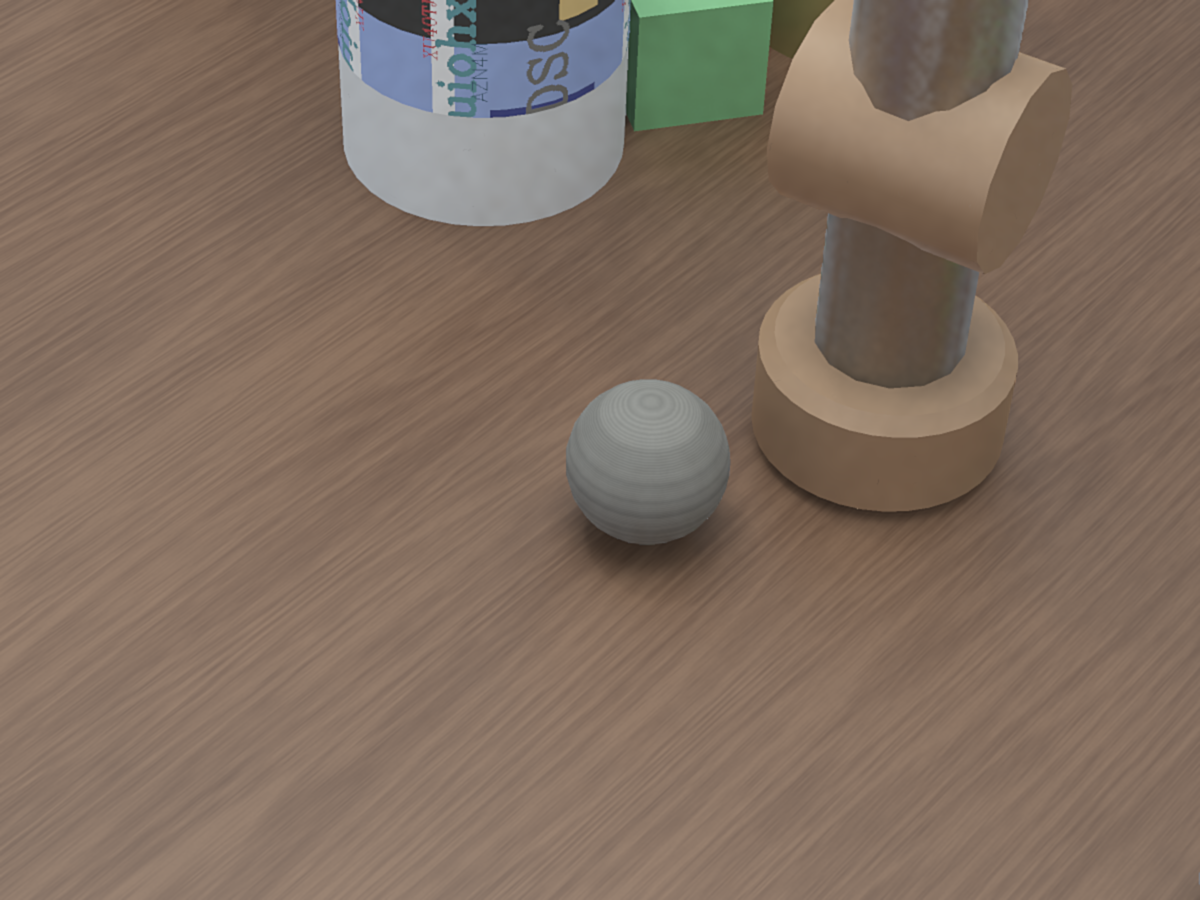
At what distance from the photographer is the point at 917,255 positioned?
2.008 ft

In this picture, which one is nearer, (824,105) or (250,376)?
(824,105)

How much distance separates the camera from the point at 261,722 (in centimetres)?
60.1

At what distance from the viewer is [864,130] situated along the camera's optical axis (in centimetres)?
59.0

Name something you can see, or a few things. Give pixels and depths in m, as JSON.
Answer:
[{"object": "ball", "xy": [647, 461], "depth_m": 0.618}]

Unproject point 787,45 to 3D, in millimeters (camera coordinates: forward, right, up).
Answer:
(808, 62, 133)

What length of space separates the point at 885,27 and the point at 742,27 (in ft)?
0.631

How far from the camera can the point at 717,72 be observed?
771mm

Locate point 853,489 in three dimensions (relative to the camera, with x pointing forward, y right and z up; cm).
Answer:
(65.0, 6.7, -1.0)

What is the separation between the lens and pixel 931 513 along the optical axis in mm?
659

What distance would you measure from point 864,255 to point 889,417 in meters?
0.045

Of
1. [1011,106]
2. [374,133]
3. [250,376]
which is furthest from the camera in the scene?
[374,133]

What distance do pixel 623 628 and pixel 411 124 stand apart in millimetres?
181

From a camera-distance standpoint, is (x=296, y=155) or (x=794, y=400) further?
(x=296, y=155)

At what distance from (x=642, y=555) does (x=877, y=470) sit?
0.065m

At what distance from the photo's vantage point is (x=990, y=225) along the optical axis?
0.592 m

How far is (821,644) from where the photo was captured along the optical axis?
0.624 m

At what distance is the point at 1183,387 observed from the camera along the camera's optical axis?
27.51 inches
